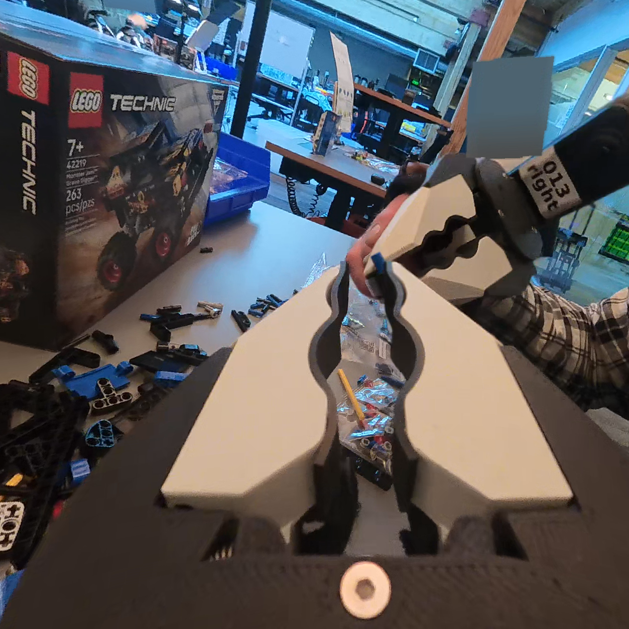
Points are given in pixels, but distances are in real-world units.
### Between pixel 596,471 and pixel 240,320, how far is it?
around 36.8 cm

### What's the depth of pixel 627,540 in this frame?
around 5.2 cm

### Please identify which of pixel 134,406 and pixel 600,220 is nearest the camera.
pixel 134,406

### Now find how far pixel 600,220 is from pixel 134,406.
around 446.9 cm

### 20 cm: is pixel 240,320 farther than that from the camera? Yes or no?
yes

